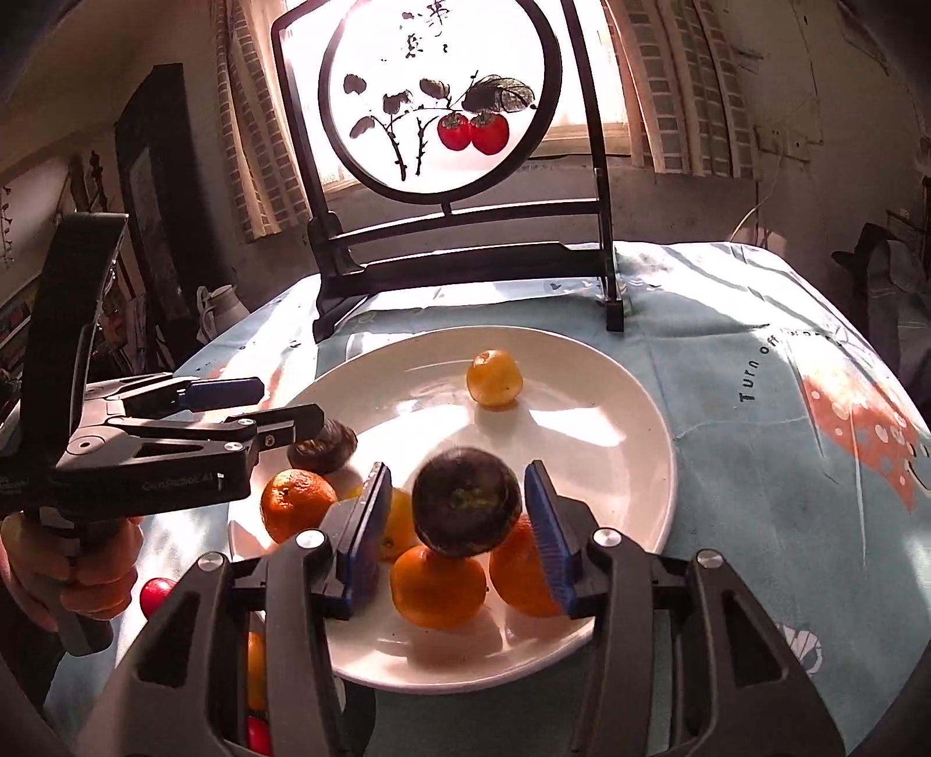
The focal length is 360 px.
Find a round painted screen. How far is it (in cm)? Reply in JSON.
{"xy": [443, 105], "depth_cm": 28.9}
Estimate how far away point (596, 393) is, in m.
0.224
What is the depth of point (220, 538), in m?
0.192
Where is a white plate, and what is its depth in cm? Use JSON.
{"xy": [640, 396], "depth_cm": 19.1}
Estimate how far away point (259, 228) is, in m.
0.922
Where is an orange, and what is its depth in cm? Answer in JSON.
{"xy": [297, 504], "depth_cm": 15.8}
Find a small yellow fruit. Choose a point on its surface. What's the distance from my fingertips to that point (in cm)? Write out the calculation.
Where the fingertips would meet: at (464, 478), depth: about 12.9 cm
Small yellow fruit: at (495, 379), depth: about 23.3 cm
Forward = object depth - fingertip depth = 23.3 - 12.9 = 10.4 cm
Right of the fingertips: about 2.1 cm
Down from the fingertips: about -3.7 cm
Straight-line distance = sqrt(forward^2 + right^2 + down^2) = sqrt(10.4^2 + 2.1^2 + (-3.7)^2) = 11.2 cm
